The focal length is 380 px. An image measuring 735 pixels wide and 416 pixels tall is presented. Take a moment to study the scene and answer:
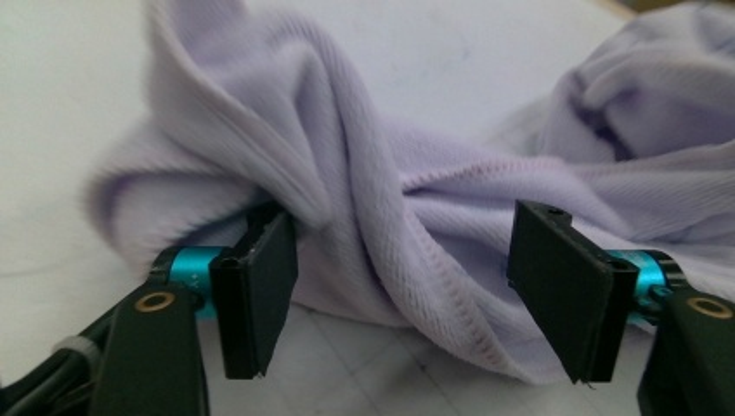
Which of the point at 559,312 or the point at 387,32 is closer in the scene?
the point at 559,312

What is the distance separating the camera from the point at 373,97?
0.202 metres

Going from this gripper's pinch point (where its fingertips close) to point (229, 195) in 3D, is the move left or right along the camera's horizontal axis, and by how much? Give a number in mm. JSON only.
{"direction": "left", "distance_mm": 44}

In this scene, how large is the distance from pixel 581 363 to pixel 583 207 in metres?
0.085

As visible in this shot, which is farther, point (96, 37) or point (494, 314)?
point (96, 37)

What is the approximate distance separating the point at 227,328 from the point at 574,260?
2.71 inches

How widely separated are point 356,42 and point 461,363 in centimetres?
19.1

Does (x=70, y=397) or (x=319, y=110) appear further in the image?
(x=319, y=110)

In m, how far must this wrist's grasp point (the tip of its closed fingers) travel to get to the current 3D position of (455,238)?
0.025

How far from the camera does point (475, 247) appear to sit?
128 mm

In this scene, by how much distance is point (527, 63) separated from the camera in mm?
260

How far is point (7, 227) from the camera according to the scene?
4.80 inches

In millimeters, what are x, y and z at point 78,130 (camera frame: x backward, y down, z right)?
(-151, -31, -117)

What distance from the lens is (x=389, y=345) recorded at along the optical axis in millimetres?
124

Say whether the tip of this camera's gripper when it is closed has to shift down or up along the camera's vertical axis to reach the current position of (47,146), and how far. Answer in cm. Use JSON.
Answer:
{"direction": "up", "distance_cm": 3.1}

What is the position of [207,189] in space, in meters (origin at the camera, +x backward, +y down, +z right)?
(-0.094, -0.005, -0.040)

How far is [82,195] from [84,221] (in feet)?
0.040

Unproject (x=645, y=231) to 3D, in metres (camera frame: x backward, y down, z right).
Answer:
(-0.156, 0.010, 0.116)

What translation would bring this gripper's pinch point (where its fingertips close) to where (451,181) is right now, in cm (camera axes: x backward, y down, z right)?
(-2.1, -1.7, 2.0)

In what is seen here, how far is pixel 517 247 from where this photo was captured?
9.8 cm

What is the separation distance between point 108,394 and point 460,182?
0.114m

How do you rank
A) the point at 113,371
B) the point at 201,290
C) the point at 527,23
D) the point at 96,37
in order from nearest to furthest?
the point at 113,371 < the point at 201,290 < the point at 96,37 < the point at 527,23

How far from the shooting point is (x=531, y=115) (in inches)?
8.73

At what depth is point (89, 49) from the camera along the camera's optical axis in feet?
0.595

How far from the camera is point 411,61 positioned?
0.231 metres

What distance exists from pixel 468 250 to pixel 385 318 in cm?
3.7

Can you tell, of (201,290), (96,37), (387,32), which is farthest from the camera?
(387,32)
